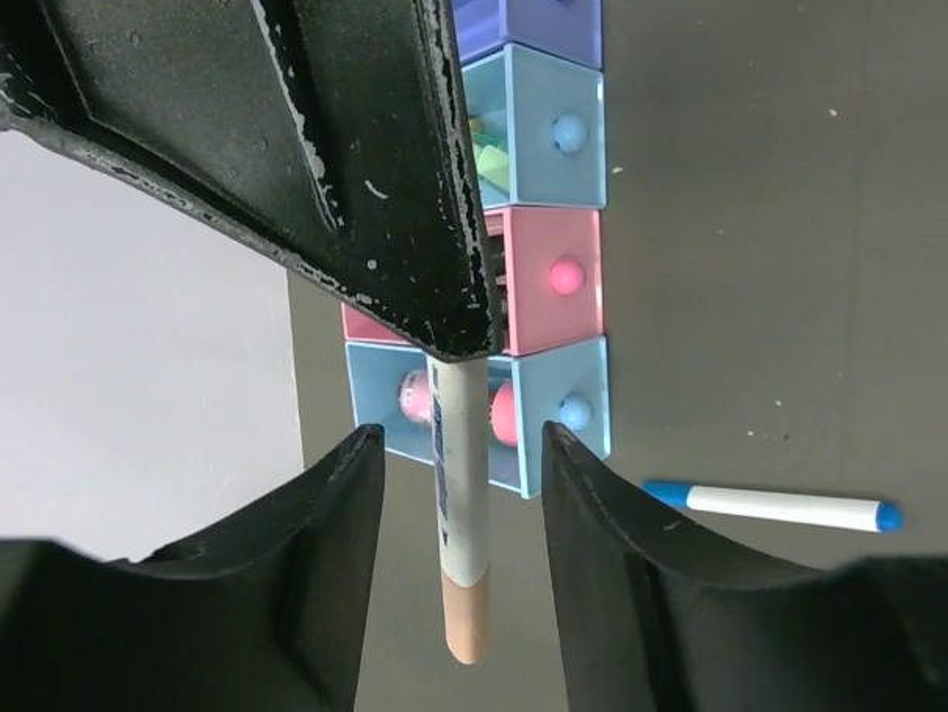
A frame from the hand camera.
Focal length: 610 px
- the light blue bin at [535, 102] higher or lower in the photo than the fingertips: Higher.
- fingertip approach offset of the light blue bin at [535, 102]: 209 millimeters.
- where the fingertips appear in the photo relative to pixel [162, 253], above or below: Below.
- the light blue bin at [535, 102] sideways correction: Right by 37 millimeters.
